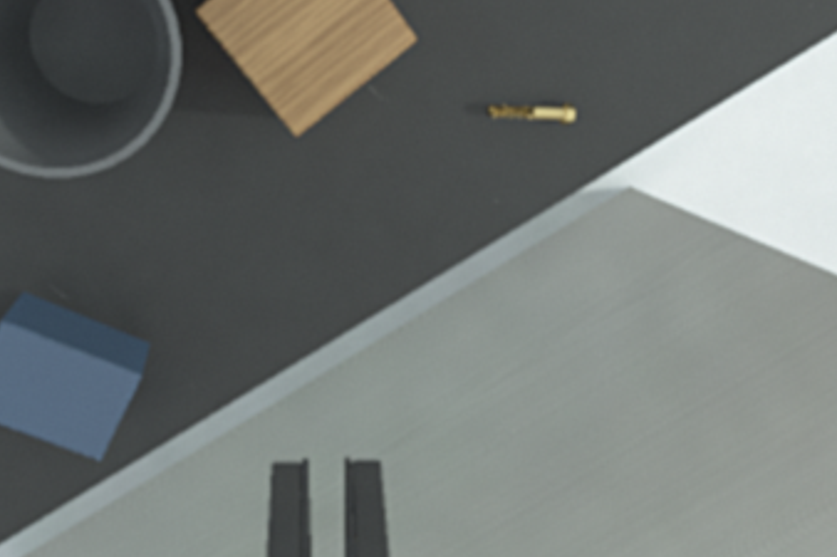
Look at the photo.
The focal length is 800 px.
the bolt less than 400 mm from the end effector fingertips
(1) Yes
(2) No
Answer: (1) Yes
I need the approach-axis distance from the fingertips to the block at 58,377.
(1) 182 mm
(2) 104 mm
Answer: (1) 182 mm
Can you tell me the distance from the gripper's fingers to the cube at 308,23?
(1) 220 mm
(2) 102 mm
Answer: (1) 220 mm
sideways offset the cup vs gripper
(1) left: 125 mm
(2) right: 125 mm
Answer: (1) left: 125 mm
